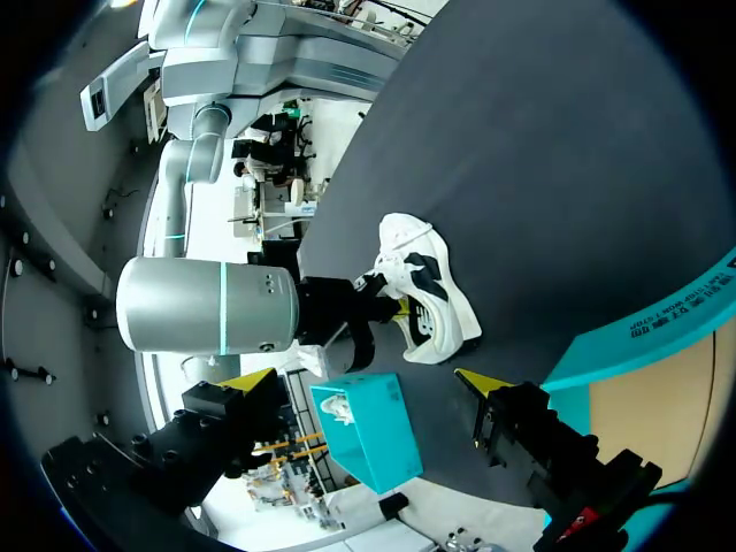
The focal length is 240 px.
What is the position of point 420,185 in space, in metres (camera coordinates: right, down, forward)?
(0.105, -0.184, 0.432)

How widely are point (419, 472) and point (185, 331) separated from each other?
2.029 ft

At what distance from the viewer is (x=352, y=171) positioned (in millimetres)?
658

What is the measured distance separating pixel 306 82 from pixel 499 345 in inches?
38.00

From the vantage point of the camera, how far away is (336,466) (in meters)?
2.713

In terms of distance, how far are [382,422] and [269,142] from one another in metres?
4.089

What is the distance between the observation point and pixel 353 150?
0.638 meters

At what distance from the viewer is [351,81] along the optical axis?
2.111 ft

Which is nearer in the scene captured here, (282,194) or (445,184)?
(445,184)

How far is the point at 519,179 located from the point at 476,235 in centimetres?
11.1

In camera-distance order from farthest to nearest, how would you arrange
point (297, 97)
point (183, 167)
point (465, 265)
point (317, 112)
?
point (317, 112) > point (297, 97) > point (183, 167) > point (465, 265)

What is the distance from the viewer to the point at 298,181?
262.0 centimetres

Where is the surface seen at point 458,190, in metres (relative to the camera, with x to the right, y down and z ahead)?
(0.152, -0.150, 0.359)

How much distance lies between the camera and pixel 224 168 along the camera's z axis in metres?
3.499

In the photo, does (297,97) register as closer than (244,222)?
Yes

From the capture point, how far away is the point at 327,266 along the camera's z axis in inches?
35.16

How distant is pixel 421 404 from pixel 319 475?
8.978 ft

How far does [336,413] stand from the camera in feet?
2.194

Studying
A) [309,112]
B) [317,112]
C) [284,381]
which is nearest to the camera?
[284,381]

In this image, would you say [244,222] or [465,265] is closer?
[465,265]

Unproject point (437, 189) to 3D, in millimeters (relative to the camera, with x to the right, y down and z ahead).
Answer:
(129, -165, 398)

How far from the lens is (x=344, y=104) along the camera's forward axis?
2331 millimetres

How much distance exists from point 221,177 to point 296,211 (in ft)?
6.276
